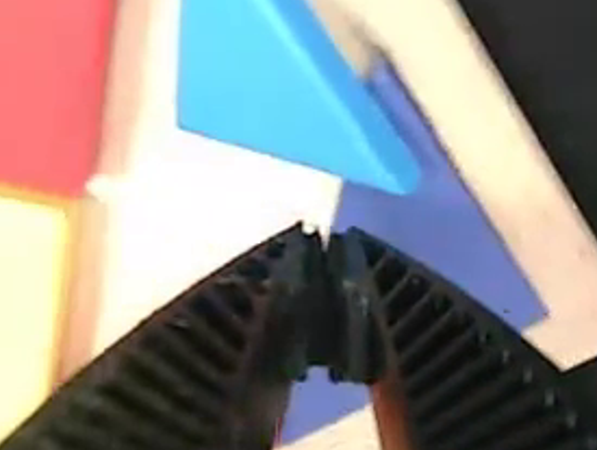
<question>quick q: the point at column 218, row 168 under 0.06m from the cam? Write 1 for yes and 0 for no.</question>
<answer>0</answer>
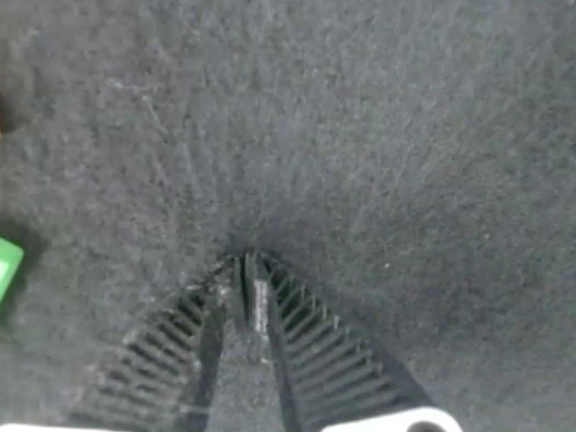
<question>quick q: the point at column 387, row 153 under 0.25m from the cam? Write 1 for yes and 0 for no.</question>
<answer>1</answer>
